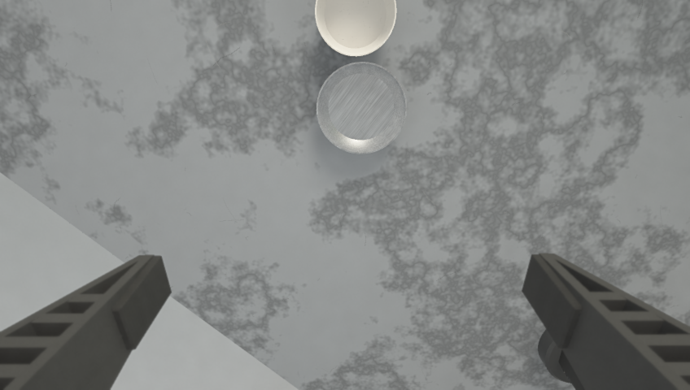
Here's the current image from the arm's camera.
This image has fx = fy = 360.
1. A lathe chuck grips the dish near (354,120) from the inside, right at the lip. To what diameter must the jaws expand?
approx. 3.0in
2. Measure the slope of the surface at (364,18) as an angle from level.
approx. 0°
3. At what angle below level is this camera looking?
approx. 69°
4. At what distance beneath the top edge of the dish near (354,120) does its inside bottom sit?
approx. 0.5in
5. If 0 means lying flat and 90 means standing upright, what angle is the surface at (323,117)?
approx. 58°
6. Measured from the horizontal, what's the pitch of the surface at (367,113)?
approx. 0°
